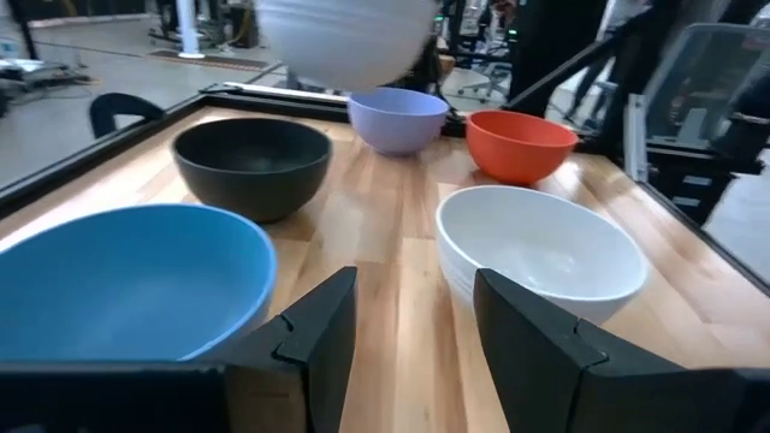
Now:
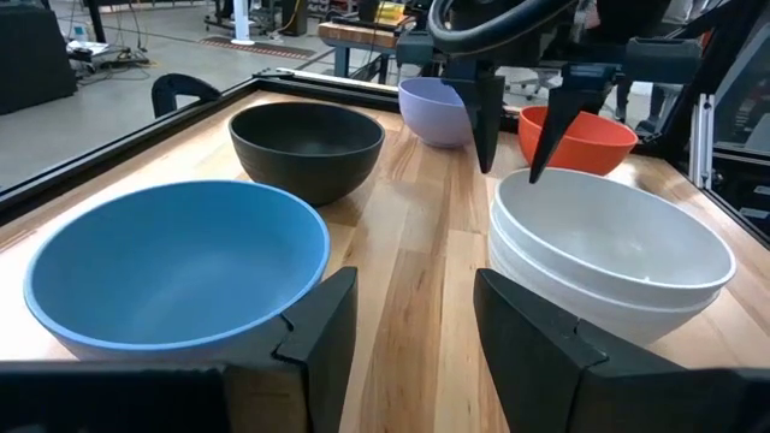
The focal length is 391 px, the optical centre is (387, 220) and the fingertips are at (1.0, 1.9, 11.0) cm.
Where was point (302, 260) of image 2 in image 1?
[251, 281]
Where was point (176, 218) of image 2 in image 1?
[115, 246]
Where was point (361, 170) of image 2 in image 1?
[311, 184]
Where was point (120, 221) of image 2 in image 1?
[52, 254]
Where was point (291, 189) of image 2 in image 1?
[240, 208]
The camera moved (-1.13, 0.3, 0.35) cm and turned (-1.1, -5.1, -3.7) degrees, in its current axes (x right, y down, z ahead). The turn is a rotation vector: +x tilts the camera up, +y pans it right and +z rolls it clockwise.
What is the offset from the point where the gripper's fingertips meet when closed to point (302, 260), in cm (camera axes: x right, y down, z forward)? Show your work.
Same point in image 1: (251, 281)
Lens distortion: small
Without the rotation = (251, 281) rotated by (1.1, 5.1, 3.7) degrees = (286, 264)
Parallax in x = 286 - 302 = -16 px
Pixels from centre = 286 - 387 = -101 px
Depth = (focal length * move right - pixels from centre * move ahead) / parallax = (391 * (-1.13) - (-101) * 0.35) / (-16) = (-441.83 - (-35.35)) / (-16) = -406.48 / (-16) = 25.4 cm
Right of the camera = (x - centre x) * depth / focal length = (302 - 387) * 25.4 / 391 = -5.5 cm
Down from the camera = (y - centre y) * depth / focal length = (260 - 220) * 25.4 / 391 = 2.6 cm
From the fingertips = (right, down, depth) - fingertips = (-5.5, 2.6, 25.4) - (1.0, 1.9, 11.0) = (-6.5, 0.7, 14.4) cm
Would closing now pinch that exact spot? no
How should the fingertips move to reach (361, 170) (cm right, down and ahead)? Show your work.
Same point in image 1: (311, 184)
Lens distortion: small
Without the rotation = (311, 184) rotated by (1.1, 5.1, 3.7) degrees = (349, 173)
Parallax in x = 349 - 361 = -12 px
Pixels from centre = 349 - 387 = -38 px
Depth = (focal length * move right - pixels from centre * move ahead) / parallax = (391 * (-1.13) - (-38) * 0.35) / (-12) = (-441.83 - (-13.3)) / (-12) = -428.53 / (-12) = 35.7 cm
Right of the camera = (x - centre x) * depth / focal length = (361 - 387) * 35.7 / 391 = -2.4 cm
Down from the camera = (y - centre y) * depth / focal length = (170 - 220) * 35.7 / 391 = -4.6 cm
From the fingertips = (right, down, depth) - fingertips = (-2.4, -4.6, 35.7) - (1.0, 1.9, 11.0) = (-3.4, -6.5, 24.7) cm
Would closing now pinch that exact spot? no
